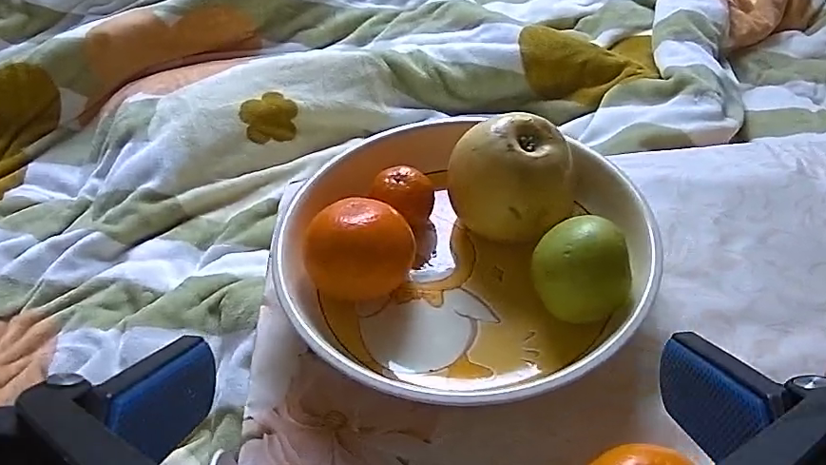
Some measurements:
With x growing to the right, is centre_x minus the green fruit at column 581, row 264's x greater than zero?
no
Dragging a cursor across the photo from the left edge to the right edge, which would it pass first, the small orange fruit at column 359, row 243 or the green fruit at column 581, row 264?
the small orange fruit
